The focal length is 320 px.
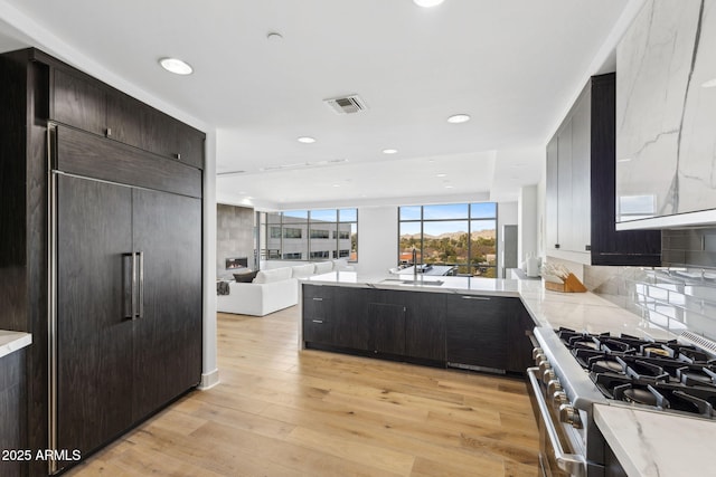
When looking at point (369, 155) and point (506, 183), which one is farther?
point (506, 183)

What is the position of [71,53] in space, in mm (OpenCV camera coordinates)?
(-1567, -1014, 1759)

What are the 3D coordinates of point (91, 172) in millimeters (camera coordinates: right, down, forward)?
(-1582, -391, 1910)

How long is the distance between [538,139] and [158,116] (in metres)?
3.36

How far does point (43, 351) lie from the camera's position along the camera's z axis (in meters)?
1.71

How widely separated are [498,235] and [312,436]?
26.3 feet

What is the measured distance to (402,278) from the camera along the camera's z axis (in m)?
4.09

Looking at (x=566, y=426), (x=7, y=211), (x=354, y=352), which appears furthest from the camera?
(x=354, y=352)

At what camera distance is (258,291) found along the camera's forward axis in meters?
5.63

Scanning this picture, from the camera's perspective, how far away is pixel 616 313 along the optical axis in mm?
2096

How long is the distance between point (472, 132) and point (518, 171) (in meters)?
2.07

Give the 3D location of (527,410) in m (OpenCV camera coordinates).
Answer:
(1.35, 1.38, 2.57)

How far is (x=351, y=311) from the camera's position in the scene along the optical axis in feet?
12.3

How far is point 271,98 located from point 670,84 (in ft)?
7.02

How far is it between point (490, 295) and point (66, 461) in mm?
3325

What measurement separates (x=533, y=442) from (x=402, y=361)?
1589 millimetres

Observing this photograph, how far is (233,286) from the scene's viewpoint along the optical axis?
5812 millimetres

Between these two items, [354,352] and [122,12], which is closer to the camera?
[122,12]

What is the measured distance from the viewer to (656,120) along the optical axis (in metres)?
1.08

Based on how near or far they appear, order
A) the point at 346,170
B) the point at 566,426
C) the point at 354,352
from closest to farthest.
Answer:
the point at 566,426, the point at 354,352, the point at 346,170

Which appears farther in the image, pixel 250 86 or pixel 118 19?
pixel 250 86

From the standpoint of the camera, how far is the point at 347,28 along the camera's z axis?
1553 millimetres

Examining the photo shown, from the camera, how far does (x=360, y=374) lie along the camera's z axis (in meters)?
3.26
